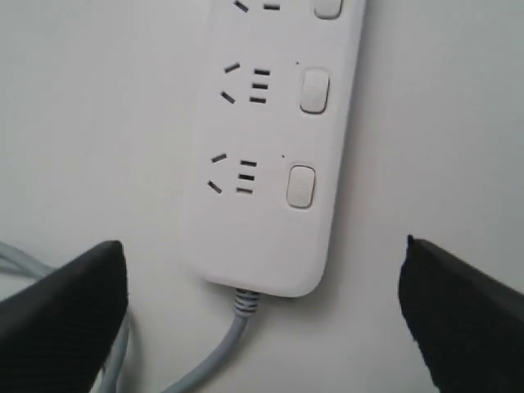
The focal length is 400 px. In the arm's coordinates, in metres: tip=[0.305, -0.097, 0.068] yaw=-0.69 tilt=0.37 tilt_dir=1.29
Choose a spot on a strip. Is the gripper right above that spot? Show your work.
Strip: pixel (270, 164)
Spot straight below the gripper: (284, 248)
Gap right in the image ≈ -0.007 m
Gap up in the image ≈ 0.037 m
Image right, in the arm's axes = (cos(yaw), sin(yaw)) = (cos(-0.69), sin(-0.69)) = (0.771, -0.637)
Image up, in the arm's axes = (-sin(yaw), cos(yaw)) = (0.637, 0.771)
Move = gap right · image right + gap up · image up = -0.007 · (0.771, -0.637) + 0.037 · (0.637, 0.771) = (0.018, 0.033) m
Goal = tip + move = (0.305, -0.097) + (0.018, 0.033) = (0.323, -0.064) m
Distance to move = √(0.018² + 0.033²) = 0.038 m
Lined up (within 0.02 m)? 0.038 ≥ 0.02, so no
